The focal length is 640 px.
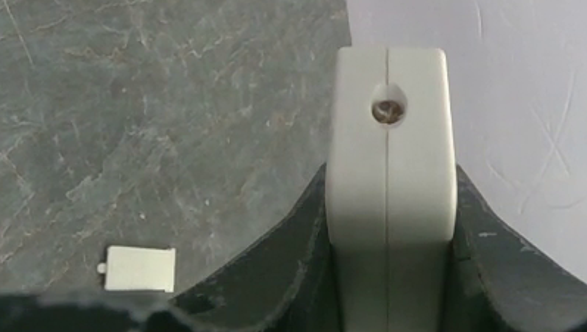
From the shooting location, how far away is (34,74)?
0.336m

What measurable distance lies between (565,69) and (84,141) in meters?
0.607

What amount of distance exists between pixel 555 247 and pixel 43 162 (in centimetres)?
65.5

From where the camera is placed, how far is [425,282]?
4.43 inches

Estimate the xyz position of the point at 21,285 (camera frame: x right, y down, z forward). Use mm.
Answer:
(-122, 53, 321)

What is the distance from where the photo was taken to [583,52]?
0.742 metres

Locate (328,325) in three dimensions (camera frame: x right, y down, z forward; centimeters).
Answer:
(0.6, 2.6, 10.8)

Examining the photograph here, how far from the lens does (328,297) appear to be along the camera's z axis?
0.106 metres

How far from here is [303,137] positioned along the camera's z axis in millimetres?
642

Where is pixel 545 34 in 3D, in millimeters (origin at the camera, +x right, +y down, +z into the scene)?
(318, -166, 757)

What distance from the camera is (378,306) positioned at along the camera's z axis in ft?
0.390

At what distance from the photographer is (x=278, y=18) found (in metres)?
0.610

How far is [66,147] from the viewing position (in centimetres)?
35.2

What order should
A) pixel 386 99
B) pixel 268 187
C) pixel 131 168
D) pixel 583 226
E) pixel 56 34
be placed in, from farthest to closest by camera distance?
pixel 583 226, pixel 268 187, pixel 131 168, pixel 56 34, pixel 386 99

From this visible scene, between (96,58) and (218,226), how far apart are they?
15.9 centimetres

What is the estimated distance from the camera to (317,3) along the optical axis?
28.02 inches

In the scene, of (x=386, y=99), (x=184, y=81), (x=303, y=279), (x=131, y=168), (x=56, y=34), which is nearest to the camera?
(x=303, y=279)

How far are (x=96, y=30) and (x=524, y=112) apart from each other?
573mm

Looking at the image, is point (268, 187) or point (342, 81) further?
point (268, 187)

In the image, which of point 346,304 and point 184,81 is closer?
point 346,304

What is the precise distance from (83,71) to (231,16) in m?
0.184

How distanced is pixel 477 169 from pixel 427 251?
2.433 feet
